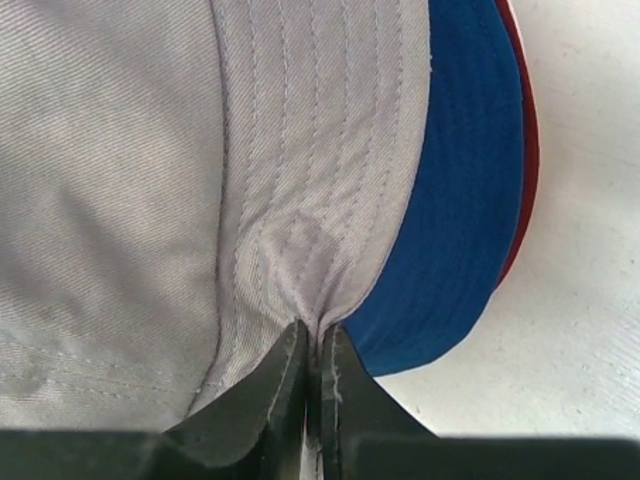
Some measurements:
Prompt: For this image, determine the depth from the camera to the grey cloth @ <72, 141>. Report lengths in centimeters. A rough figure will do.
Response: 14 centimeters.

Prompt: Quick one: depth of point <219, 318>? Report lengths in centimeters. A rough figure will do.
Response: 16 centimeters.

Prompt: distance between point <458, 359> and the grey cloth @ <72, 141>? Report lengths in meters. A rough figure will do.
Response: 0.25 meters.

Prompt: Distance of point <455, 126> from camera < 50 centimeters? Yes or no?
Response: Yes.

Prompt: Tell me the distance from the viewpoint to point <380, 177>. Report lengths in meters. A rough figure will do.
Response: 0.15 meters.

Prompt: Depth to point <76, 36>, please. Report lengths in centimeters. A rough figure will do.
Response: 13 centimeters.

